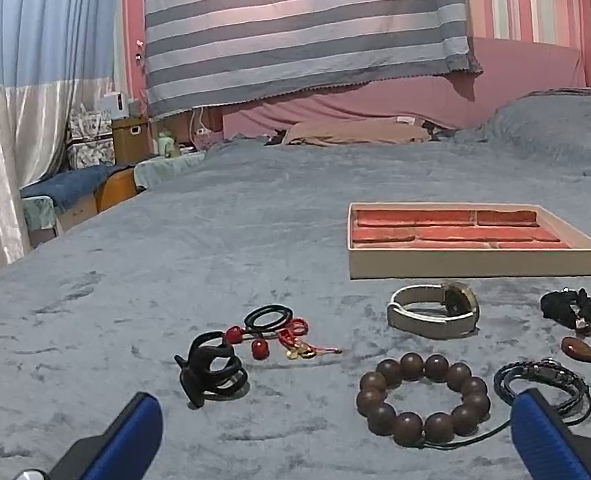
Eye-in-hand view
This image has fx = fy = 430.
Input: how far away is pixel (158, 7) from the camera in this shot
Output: About 7 feet.
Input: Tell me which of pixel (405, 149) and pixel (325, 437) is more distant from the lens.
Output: Pixel (405, 149).
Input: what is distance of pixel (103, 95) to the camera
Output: About 8 feet.
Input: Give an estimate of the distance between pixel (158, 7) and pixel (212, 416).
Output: About 8 feet.
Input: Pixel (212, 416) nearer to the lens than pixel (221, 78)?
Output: Yes.
